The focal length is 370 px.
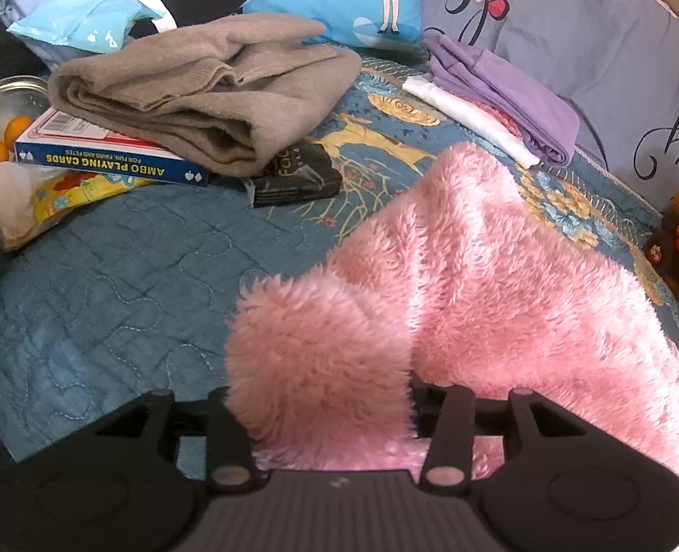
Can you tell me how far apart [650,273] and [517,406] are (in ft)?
2.01

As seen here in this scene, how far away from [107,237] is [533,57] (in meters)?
0.69

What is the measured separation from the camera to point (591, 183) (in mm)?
545

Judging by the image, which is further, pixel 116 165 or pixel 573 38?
pixel 573 38

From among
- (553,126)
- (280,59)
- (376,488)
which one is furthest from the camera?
(553,126)

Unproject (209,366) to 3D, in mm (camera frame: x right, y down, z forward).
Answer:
(-76, 52, 199)

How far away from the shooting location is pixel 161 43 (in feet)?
0.83

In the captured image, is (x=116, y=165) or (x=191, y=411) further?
(x=116, y=165)

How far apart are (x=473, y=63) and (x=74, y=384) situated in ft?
1.85

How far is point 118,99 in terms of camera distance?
248 mm

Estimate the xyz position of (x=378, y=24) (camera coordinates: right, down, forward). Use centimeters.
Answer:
(6.4, -41.7, 49.8)

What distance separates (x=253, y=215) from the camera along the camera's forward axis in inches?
10.64

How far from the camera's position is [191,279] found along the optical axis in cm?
22.8

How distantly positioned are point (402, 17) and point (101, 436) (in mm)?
668

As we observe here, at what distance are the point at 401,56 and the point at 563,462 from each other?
0.67 meters

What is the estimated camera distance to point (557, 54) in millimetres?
480

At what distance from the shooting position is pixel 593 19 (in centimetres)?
41.1

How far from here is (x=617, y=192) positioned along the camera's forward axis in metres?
0.53

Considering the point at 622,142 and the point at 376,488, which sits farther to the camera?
the point at 622,142

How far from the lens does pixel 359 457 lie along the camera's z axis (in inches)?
3.59

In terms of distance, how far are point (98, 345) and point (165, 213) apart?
115 millimetres

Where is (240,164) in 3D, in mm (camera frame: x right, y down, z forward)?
(-77, -87, 269)

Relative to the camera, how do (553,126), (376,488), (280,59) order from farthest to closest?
(553,126) > (280,59) > (376,488)
